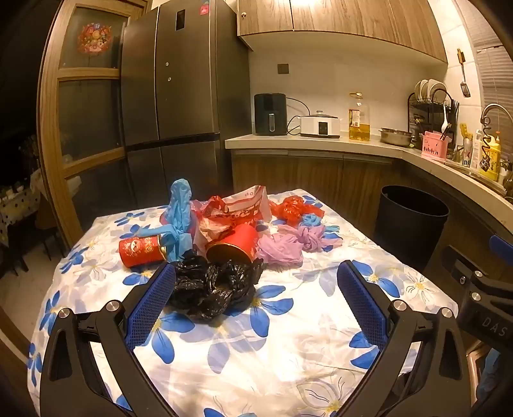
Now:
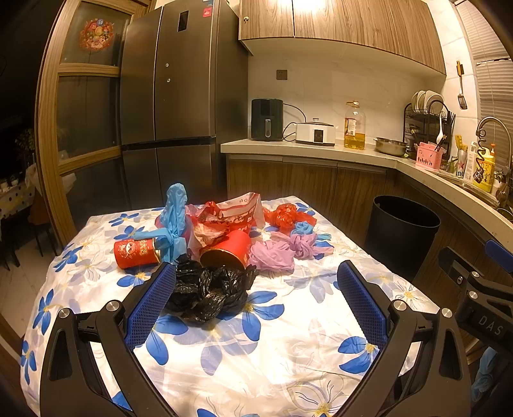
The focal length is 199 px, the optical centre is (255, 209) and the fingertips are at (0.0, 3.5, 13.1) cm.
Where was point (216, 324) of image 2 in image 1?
[223, 321]
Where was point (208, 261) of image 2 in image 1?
[214, 257]
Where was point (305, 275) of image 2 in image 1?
[314, 268]
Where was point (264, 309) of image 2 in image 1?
[272, 304]
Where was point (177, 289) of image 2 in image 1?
[182, 285]
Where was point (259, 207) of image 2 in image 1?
[265, 200]
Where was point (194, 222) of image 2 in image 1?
[199, 217]
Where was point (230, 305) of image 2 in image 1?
[237, 301]
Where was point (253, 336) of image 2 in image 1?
[262, 332]
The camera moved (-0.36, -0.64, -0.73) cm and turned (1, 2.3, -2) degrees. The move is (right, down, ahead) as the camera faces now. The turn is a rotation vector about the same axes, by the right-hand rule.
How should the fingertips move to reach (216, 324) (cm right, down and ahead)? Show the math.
In image 1: (223, 321)
Lens distortion: too large to triangulate
Depth ≈ 23.3 cm
Right of the camera ≈ -5.3 cm
Down from the camera ≈ 15.6 cm
From the fingertips = (right, down, depth) - fingertips = (-5.3, 15.6, 23.3) - (0.0, 3.5, 13.1) = (-5.3, 12.1, 10.2) cm
Between the fingers? no
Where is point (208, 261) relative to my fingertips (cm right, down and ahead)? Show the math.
In image 1: (214, 257)
Lens distortion: small
Without the rotation = (214, 257) rotated by (-1, -2.3, 2) degrees = (204, 260)
Parallax in x = 204 - 208 = -4 px, too small to triangulate
Depth ≈ 31.5 cm
Right of the camera ≈ -7.8 cm
Down from the camera ≈ 8.6 cm
From the fingertips = (right, down, depth) - fingertips = (-7.8, 8.6, 31.5) - (0.0, 3.5, 13.1) = (-7.8, 5.1, 18.4) cm
Between the fingers? no
